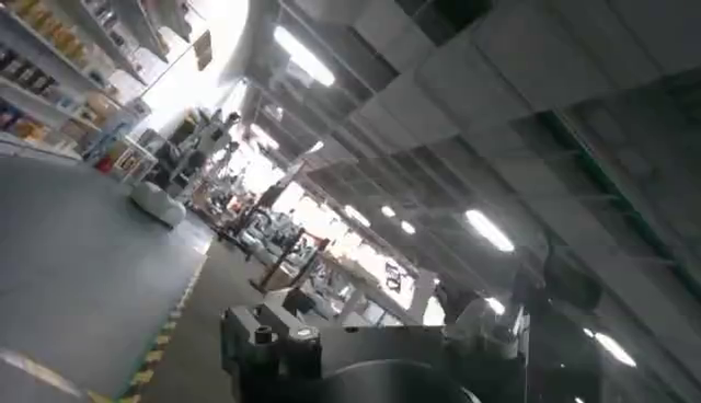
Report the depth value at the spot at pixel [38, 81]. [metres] around 2.498 metres
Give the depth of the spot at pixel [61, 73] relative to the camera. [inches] around 112.1 inches
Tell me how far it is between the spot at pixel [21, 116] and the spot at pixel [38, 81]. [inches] around 16.1 inches
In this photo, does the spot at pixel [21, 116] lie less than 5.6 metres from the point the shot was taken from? yes
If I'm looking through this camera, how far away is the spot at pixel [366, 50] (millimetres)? around 5982 millimetres
